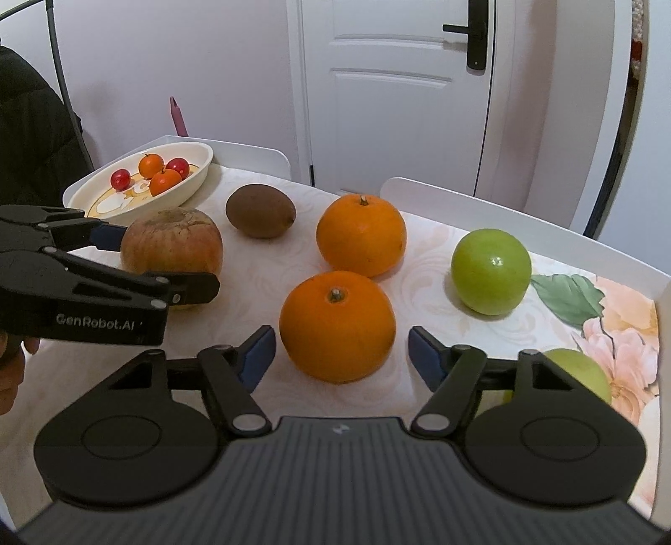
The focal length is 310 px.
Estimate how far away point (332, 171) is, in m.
1.378
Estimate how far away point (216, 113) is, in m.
0.945
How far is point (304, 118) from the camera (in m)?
1.276
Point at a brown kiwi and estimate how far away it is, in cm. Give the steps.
Pixel: (257, 208)
Opposite edges: (245, 234), (275, 188)
Span in the image = sqrt((275 - 245)**2 + (234 - 188)**2) = 55 px
True span ~ 4.5 cm
Depth = focal length * true span / span in the image = 310 * 4.5 / 55 = 25.4 cm
